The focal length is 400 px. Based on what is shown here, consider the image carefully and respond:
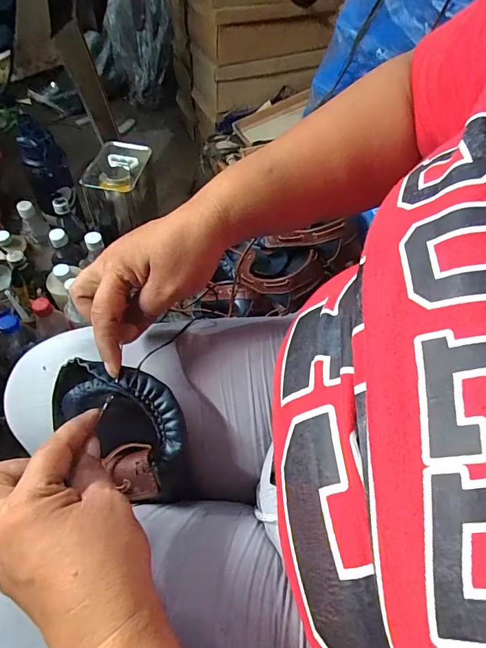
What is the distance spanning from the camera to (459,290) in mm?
149

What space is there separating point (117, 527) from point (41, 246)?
0.799 metres

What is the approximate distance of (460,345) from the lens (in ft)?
0.467

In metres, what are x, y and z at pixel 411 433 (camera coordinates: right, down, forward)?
(0.059, 0.038, 0.141)

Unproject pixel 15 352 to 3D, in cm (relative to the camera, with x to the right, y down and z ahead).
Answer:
(-40.8, 5.1, 70.4)

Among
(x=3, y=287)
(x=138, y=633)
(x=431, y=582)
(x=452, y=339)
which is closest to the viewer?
(x=431, y=582)

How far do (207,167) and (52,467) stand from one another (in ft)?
3.059

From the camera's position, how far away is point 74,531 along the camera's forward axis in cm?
18.9

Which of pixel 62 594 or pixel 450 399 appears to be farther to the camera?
pixel 62 594

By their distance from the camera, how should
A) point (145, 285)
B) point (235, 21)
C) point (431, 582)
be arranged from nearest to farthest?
point (431, 582) < point (145, 285) < point (235, 21)

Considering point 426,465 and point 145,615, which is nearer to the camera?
point 426,465

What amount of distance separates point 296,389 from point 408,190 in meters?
0.119

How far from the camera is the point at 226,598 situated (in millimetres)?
243

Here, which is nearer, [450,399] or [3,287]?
[450,399]

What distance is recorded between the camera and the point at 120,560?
7.42 inches

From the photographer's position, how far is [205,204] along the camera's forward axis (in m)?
0.275

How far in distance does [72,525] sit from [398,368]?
0.166m

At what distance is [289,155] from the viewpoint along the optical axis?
11.19 inches

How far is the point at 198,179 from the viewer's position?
1.042 meters

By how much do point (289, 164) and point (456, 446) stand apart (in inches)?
8.59

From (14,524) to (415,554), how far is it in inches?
6.88

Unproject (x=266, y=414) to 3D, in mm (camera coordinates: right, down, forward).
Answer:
(18, 73, 323)

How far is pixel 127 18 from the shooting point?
46.85 inches
